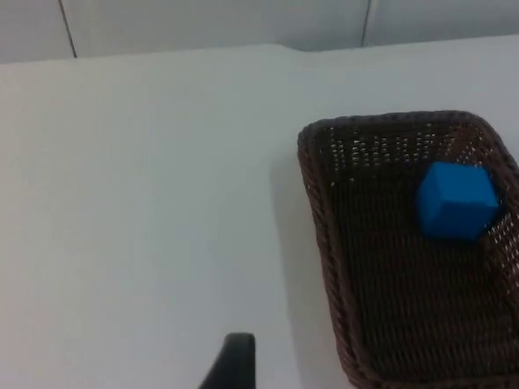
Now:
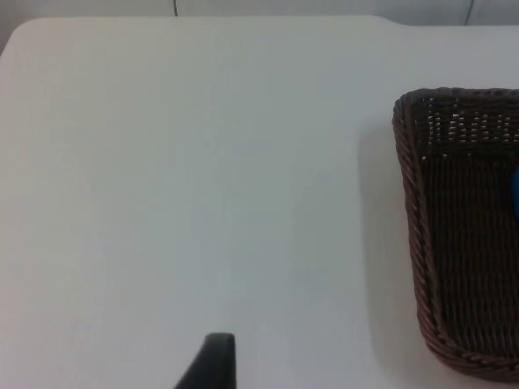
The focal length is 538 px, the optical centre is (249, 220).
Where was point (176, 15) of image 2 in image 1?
[75, 56]
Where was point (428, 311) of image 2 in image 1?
[346, 345]
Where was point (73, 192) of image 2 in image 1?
out of view
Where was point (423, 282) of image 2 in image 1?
[339, 316]
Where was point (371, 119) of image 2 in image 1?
[280, 150]
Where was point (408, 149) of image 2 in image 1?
[314, 181]
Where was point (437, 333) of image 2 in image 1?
[357, 366]
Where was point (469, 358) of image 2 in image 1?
[388, 388]
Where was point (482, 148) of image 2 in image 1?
[385, 170]
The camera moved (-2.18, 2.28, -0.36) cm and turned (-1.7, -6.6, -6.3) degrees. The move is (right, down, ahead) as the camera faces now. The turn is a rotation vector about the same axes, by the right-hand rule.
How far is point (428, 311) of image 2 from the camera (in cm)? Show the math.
In image 1: (346, 345)
Lens distortion: small
With the camera's turn undone = (346, 345) rotated by (1.7, 6.6, 6.3) degrees = (397, 345)
Parallax in y = 345 - 311 = 34 px
Pixels from centre = 345 - 220 = 125 px
Depth = (focal length * move down - pixels from centre * move ahead) / parallax = (538 * 2.28 - 125 * (-0.36)) / 34 = (1226.64 - (-45)) / 34 = 1271.64 / 34 = 37.4 cm
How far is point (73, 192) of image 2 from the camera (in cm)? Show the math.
In image 1: out of view, so can't triangulate
Depth ~ 52.7 cm
